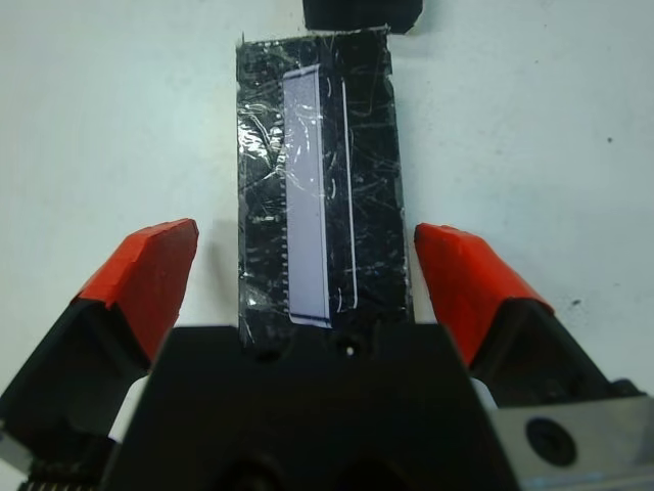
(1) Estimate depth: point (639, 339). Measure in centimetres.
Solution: 10.7 cm
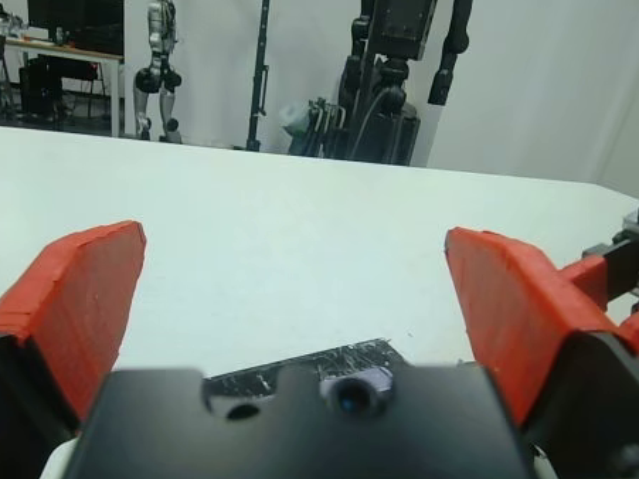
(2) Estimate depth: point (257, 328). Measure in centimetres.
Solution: 24.5 cm
